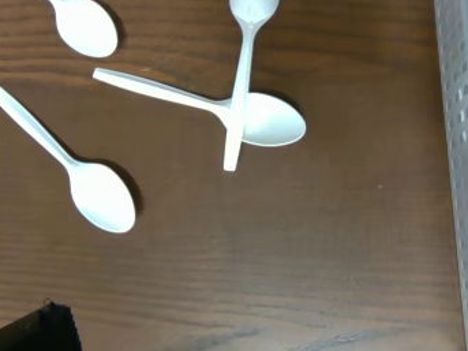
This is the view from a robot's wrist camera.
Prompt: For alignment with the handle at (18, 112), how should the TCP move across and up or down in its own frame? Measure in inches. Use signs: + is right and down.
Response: -7.8, 1.4

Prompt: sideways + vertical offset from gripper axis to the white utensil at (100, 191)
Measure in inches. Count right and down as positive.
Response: -5.0, 3.2

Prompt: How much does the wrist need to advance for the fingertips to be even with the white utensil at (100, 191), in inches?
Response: 8.3

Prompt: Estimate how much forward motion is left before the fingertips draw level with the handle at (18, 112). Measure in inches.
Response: 9.9

